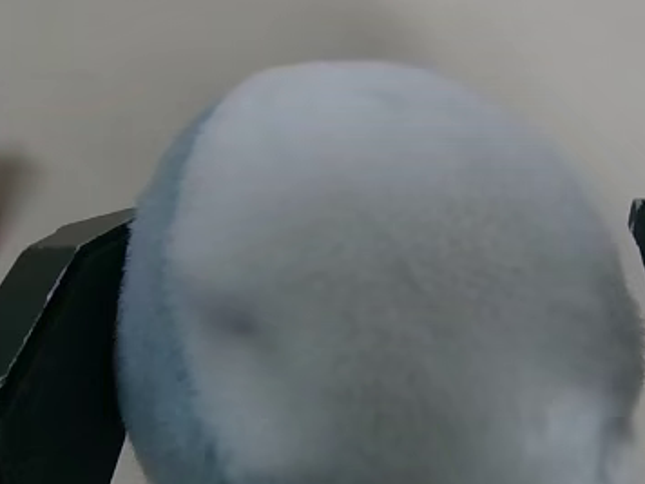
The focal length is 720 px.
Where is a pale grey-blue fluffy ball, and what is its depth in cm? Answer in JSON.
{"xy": [377, 301], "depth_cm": 7.3}
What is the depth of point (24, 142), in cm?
12.7
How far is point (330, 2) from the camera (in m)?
0.158
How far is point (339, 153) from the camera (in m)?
0.080
